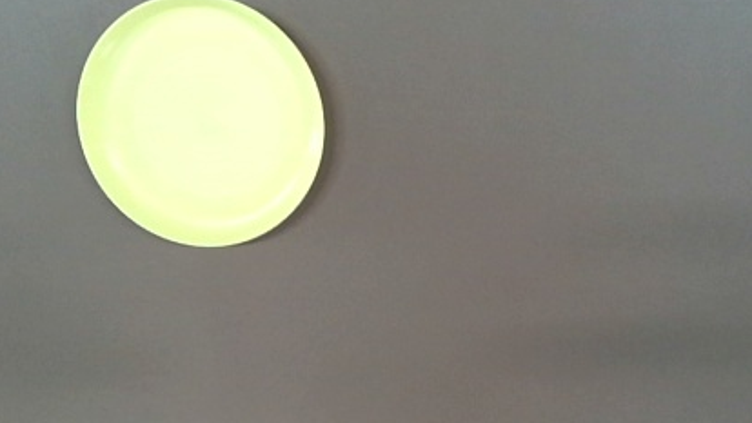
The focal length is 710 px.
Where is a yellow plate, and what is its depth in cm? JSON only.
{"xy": [198, 106], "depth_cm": 53.5}
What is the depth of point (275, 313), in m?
0.592
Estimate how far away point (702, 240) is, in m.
0.562
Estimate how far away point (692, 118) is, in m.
0.530
